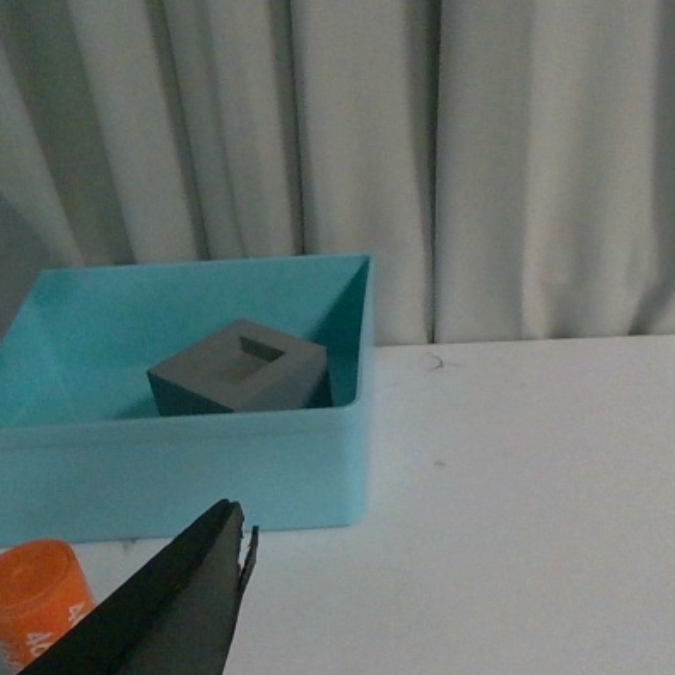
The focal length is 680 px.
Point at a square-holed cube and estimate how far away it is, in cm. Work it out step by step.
Location: (248, 371)
Opposite edges: (149, 370), (326, 361)
Size in pixels = √((326 - 149)² + (370 - 361)²) = 177 px
Physical size ≈ 12.1 cm
Depth = focal length × physical size / size in pixels = 680 × 12.1 / 177 = 46.5 cm
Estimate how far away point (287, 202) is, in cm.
57.3
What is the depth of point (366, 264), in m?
0.587
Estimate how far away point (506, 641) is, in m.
0.375
